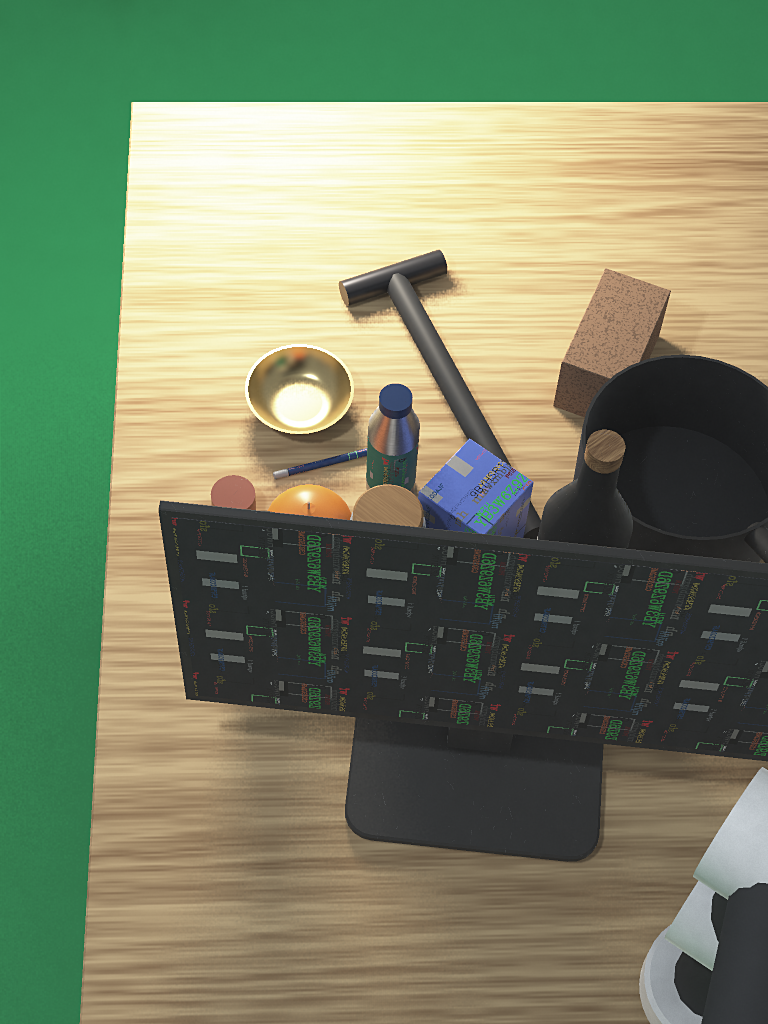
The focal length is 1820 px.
Input: how far away is the hammer at pixel (430, 345) from the camera in this shot
Output: ~1.80 m
Input: I'd like the distance from the camera to the surface at (331, 816).
Output: ~1.57 m
Input: The hammer at pixel (430, 345) to the pen at pixel (320, 464), how far?
Output: ~0.17 m
Input: Taking 0.9 m as the threshold, is the surface at (669, 320) beyond it from the camera? Reply YES or NO.
Output: YES
Input: distance camera the cylinder at pixel (233, 493)
Output: ~1.71 m
Input: I want to know how far the pen at pixel (320, 464) is from the camera.
Output: ~1.75 m
Input: Distance of the pot at pixel (689, 455) from the lens?
Output: ~1.77 m
